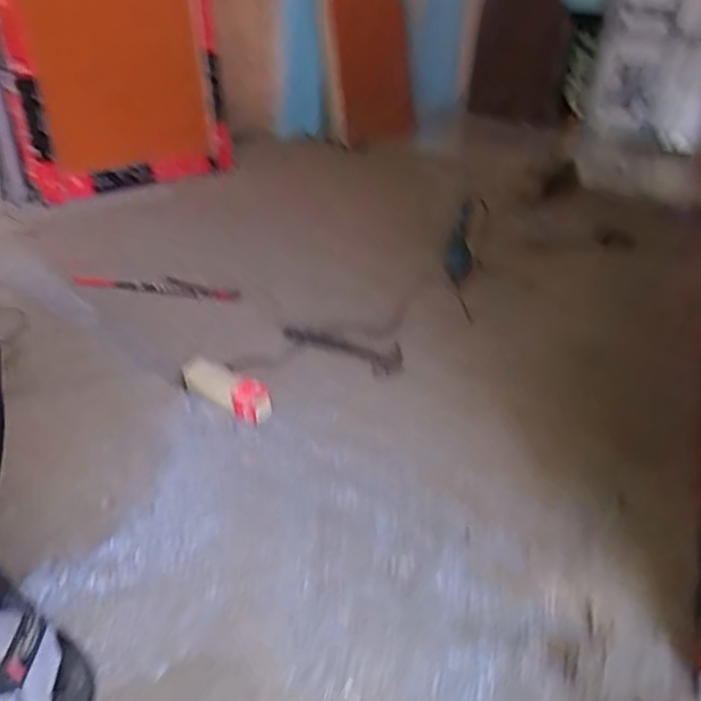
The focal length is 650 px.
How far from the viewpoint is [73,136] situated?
2090 mm

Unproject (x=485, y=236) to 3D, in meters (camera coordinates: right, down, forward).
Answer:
(0.339, -0.287, 1.621)

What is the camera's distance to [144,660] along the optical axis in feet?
2.090

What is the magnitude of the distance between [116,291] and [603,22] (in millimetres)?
1840

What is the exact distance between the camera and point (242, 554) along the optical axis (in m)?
0.773

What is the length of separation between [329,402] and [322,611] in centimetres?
37.0

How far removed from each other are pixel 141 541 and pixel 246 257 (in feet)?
3.074

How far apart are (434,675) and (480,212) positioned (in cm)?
112.1

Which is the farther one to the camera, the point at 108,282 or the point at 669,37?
the point at 669,37

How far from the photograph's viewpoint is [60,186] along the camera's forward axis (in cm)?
176.5

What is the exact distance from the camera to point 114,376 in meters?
0.985

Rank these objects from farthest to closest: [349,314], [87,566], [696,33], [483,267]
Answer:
[696,33], [483,267], [349,314], [87,566]

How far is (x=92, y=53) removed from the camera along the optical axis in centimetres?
203.2

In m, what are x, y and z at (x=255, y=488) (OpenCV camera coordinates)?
(-0.131, 0.190, 0.885)

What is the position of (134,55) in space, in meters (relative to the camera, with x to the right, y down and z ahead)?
(-0.678, -0.929, 2.032)

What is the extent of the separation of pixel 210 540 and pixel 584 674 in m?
0.445

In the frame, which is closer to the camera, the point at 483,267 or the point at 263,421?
the point at 263,421

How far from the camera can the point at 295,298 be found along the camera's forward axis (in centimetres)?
134.9

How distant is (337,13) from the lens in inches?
94.56

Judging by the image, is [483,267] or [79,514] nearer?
[79,514]

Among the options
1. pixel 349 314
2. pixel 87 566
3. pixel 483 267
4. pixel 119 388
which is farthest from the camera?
pixel 483 267

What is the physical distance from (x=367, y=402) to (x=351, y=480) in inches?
6.24

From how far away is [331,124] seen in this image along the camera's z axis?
2.634 m
